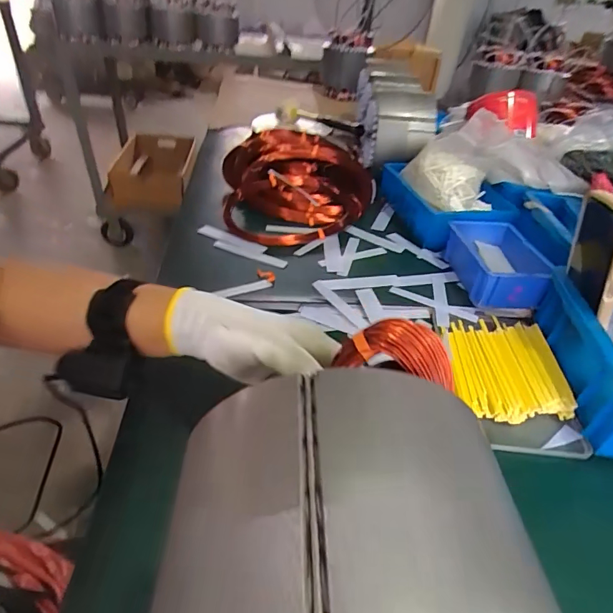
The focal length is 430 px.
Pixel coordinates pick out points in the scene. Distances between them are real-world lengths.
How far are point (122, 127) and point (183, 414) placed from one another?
2.433 metres

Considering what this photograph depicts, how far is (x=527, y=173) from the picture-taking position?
619mm

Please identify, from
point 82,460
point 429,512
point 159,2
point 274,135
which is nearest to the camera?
point 429,512

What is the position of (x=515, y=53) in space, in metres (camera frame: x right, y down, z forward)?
(0.658, -0.793, 1.339)

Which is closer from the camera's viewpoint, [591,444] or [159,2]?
[591,444]

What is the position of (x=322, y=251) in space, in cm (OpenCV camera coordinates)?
(2.3, -7.8, 61.2)

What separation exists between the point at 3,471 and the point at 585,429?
130.6cm

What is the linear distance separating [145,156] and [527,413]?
7.315 feet

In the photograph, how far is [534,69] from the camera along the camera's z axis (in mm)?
1367

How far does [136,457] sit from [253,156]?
1.865ft

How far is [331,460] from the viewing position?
0.547 ft

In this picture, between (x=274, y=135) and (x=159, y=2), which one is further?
(x=159, y=2)

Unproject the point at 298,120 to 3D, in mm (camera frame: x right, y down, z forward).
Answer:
(-19, -448, 1024)

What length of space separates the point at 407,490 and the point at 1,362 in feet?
4.440

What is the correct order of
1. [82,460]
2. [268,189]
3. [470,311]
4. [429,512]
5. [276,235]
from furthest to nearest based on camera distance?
[82,460], [268,189], [276,235], [470,311], [429,512]

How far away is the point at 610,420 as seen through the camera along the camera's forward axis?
14.53 inches

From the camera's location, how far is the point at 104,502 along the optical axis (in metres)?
0.332

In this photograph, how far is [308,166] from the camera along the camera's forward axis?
0.805 m

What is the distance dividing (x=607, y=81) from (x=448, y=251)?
157.1 centimetres

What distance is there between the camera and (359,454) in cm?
16.7

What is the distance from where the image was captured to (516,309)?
54.1 cm

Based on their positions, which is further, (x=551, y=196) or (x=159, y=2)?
(x=159, y=2)

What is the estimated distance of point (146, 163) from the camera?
2192 mm
